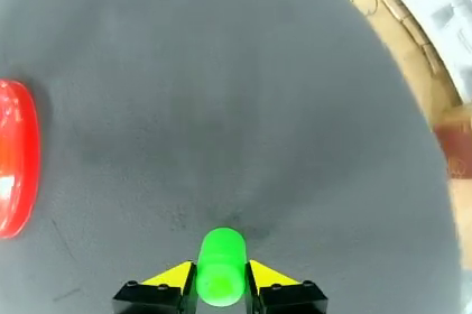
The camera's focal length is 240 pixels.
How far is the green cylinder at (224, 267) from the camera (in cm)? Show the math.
Real span ~ 2.3 cm
Edge pixels: (196, 267), (246, 267)
Span in the image = 246 - 196 = 50 px
Depth = focal length * real span / span in the image = 240 * 2.3 / 50 = 11.0 cm
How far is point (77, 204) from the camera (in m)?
0.165
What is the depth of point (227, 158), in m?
0.159
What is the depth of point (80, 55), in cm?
16.0
